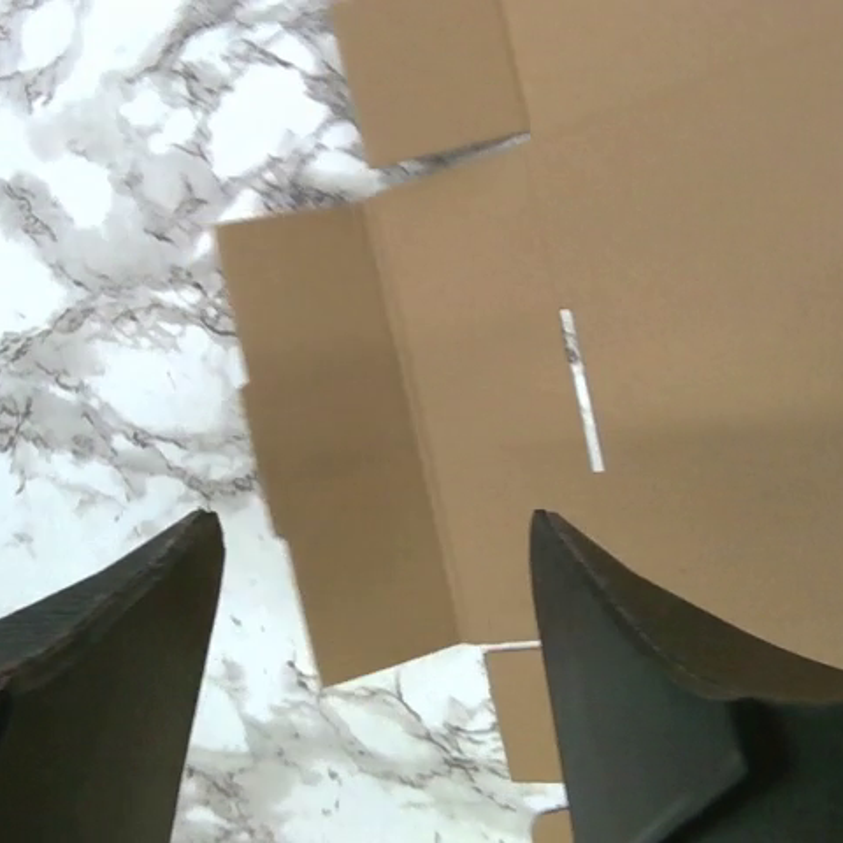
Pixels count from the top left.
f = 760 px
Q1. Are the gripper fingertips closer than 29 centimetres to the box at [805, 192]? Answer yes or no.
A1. Yes

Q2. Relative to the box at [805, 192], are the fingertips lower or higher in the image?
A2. Lower

